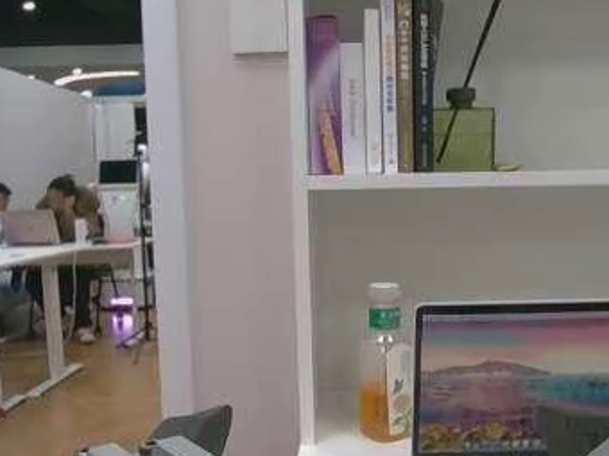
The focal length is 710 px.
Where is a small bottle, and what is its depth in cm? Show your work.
Pixel: (385, 356)
Edges: (385, 283), (385, 440)
Size in pixels = 440 - 283 = 157 px
True size ≈ 20.3 cm
Depth = focal length * true size / size in pixels = 710 * 20.3 / 157 = 91.8 cm
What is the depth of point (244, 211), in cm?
112.2
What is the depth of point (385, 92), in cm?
90.6
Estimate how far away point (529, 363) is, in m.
0.76
